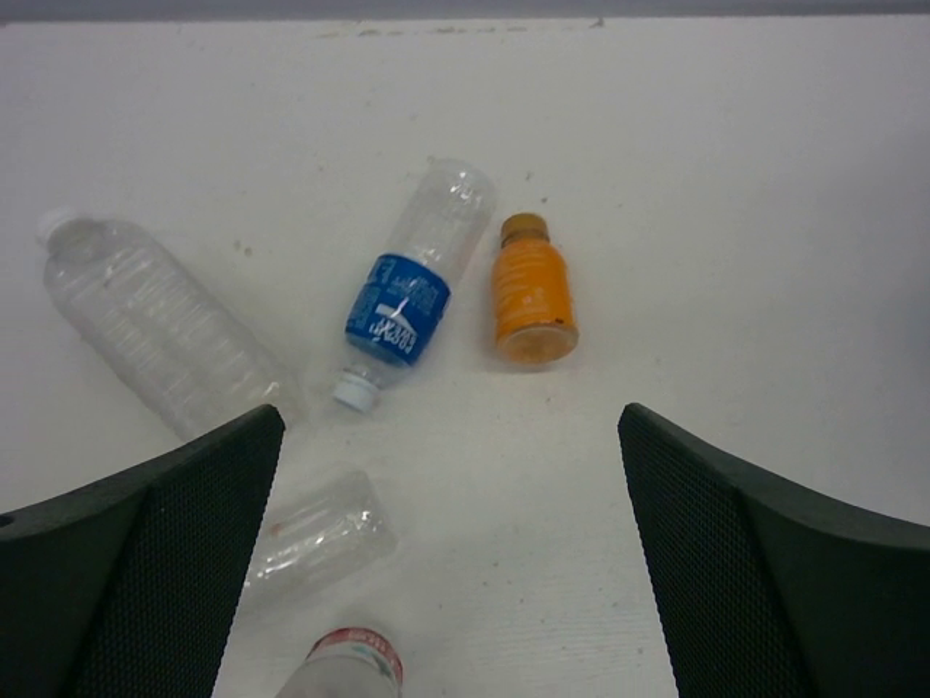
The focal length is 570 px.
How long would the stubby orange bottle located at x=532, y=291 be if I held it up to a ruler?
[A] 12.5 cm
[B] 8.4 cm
A

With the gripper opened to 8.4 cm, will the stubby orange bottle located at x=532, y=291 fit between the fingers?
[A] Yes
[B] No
A

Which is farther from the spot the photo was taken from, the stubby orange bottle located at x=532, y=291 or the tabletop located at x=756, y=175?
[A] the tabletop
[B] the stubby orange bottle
A

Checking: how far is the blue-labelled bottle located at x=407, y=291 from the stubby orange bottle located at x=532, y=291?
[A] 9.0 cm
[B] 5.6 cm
A

